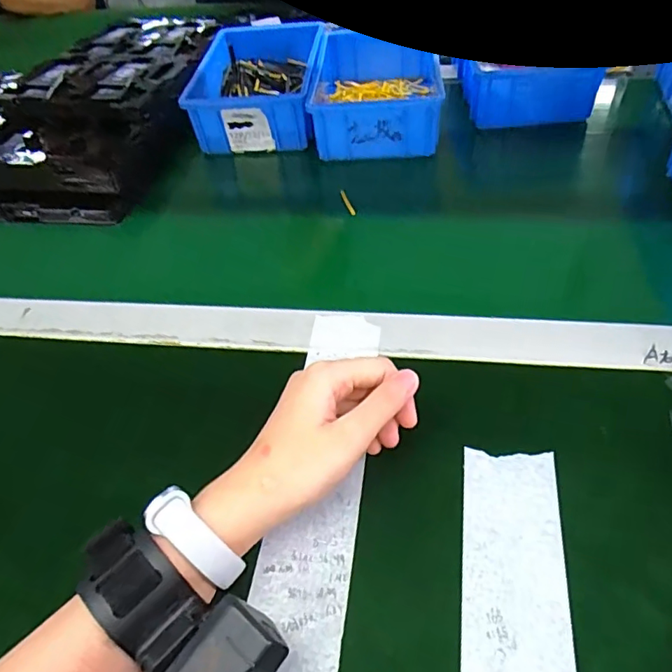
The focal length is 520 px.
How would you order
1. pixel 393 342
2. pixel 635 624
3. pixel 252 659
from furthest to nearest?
1. pixel 393 342
2. pixel 635 624
3. pixel 252 659

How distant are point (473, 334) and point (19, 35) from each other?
1145 mm

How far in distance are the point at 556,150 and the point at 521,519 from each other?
46.2cm

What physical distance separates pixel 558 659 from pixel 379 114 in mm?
471

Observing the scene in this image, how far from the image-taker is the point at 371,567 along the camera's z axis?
0.920 feet

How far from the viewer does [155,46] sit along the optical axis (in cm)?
73.1

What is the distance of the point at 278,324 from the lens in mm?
403

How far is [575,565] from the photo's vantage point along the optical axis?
0.270 m

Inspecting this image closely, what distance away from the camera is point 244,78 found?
2.231 feet

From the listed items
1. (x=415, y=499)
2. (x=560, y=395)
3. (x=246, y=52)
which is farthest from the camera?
(x=246, y=52)

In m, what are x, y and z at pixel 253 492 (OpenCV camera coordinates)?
(-0.041, 0.078, 0.262)

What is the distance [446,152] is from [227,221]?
0.975 ft

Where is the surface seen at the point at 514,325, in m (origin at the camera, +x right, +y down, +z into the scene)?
(0.133, -0.008, 0.391)

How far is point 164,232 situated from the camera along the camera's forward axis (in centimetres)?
67.5

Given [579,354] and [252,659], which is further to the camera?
[579,354]

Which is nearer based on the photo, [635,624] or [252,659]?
[252,659]

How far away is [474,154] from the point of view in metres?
0.612

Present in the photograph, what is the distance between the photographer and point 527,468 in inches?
12.09

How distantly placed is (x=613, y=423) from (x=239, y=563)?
237 millimetres

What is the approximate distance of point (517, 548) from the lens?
0.912 feet

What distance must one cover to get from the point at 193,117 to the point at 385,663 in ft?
1.780

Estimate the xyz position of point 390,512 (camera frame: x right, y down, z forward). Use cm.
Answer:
(3.1, 10.1, 29.9)

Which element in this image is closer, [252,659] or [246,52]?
[252,659]
